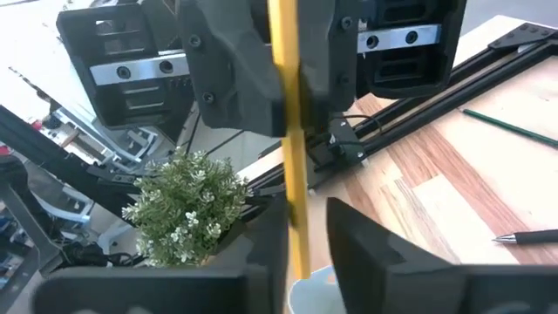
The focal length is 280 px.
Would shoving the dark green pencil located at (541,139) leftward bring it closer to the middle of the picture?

yes

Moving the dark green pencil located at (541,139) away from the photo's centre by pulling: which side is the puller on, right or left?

right

